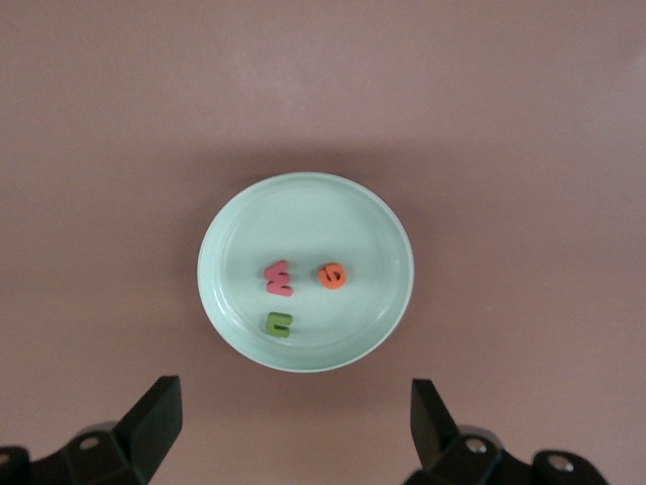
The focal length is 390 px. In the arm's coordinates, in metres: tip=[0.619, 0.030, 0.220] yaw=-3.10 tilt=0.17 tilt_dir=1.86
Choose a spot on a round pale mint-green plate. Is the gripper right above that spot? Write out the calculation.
Round pale mint-green plate: at (310, 219)
Where the gripper would land: (302, 243)
Offset right in the image ~ 0.008 m
Offset up in the image ~ 0.023 m
Image right, in the arm's axes = (cos(yaw), sin(yaw)) = (cos(-3.10), sin(-3.10)) = (-0.999, -0.042)
Image up, in the arm's axes = (-sin(yaw), cos(yaw)) = (0.042, -0.999)
Move = offset right * image right + offset up * image up = 0.008 * (-0.999, -0.042) + 0.023 * (0.042, -0.999) = (-0.007, -0.023) m
New position = tip + move = (0.619, 0.030) + (-0.007, -0.023) = (0.612, 0.007) m
Distance to move = sqrt((-0.007)**2 + (-0.023)**2) = 0.024 m
Lined up (within 0.02 m)? 0.024 >= 0.02, so no
